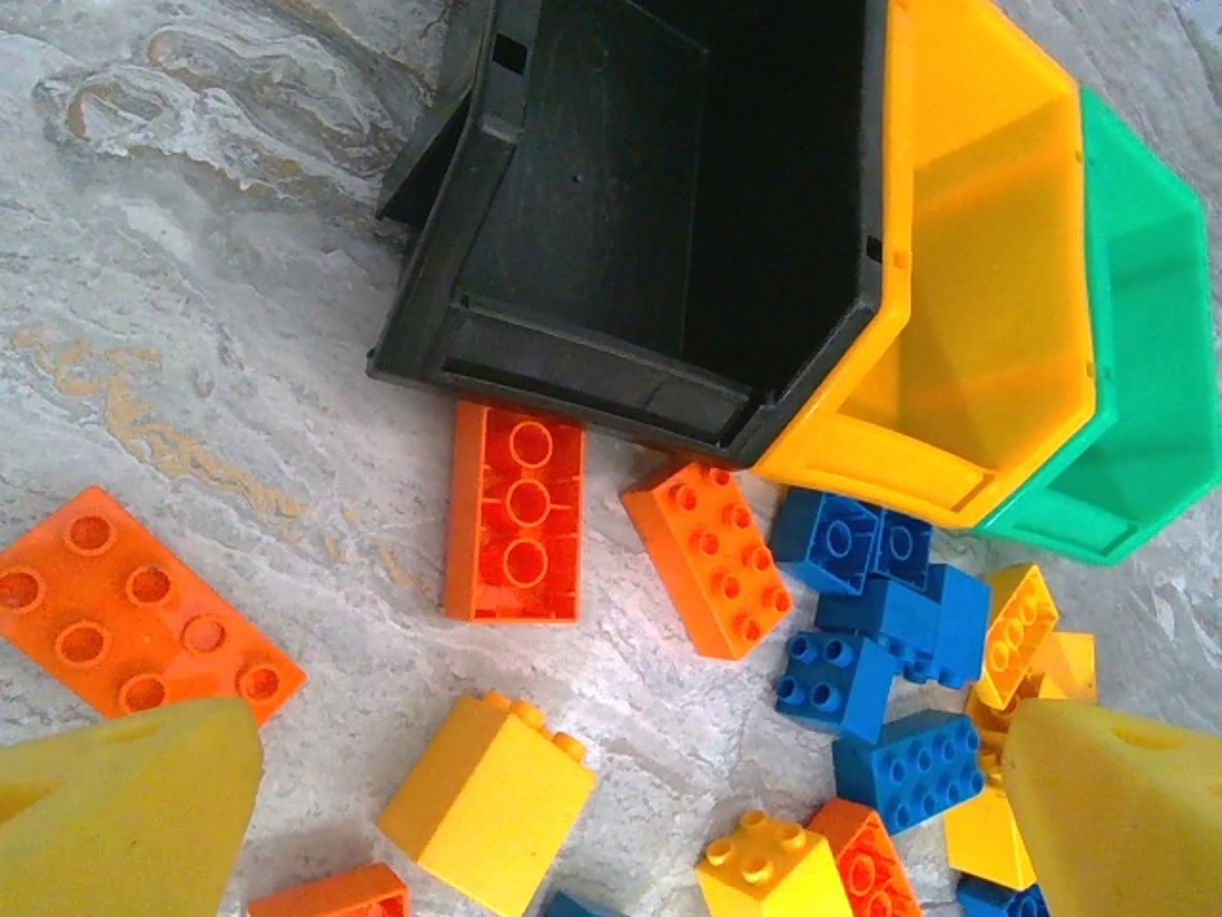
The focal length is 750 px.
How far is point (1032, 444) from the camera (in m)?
0.279
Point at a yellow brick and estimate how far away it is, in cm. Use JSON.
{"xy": [491, 799], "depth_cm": 17.6}
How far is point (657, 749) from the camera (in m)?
0.241
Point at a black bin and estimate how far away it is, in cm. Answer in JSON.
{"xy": [650, 193], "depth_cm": 26.6}
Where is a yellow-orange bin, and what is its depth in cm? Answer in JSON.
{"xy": [974, 251], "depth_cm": 31.8}
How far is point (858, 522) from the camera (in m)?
0.284
